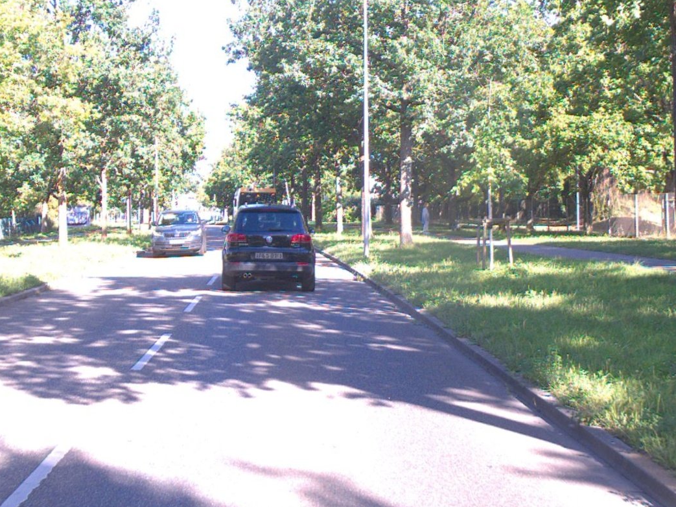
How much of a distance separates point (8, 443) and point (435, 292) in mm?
11139

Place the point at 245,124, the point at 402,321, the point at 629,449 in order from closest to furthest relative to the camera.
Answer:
the point at 629,449, the point at 402,321, the point at 245,124

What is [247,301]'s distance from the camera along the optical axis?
59.2 ft

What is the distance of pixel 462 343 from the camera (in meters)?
12.3

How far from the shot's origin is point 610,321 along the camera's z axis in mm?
12886

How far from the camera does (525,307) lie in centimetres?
1409

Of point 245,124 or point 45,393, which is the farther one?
point 245,124

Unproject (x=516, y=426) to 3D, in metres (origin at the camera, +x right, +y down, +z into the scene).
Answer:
(1.30, 1.20, 7.74)

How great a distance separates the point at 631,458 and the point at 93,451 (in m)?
3.38

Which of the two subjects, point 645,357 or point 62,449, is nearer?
point 62,449

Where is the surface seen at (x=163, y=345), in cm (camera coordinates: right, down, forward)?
(-202, 101, 1205)

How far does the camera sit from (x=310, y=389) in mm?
9230

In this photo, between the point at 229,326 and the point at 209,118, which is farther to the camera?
the point at 209,118

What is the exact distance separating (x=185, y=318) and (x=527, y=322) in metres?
5.15

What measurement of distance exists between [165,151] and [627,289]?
40.2m

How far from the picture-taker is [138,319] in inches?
603

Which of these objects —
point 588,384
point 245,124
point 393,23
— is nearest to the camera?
point 588,384

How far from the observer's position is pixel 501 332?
38.7 ft

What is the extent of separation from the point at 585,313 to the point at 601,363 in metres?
4.27

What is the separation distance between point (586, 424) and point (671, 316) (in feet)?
20.0

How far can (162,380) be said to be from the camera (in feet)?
31.5

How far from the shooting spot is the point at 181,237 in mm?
37638

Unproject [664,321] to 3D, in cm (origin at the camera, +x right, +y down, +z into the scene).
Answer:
(376, 74, 1222)
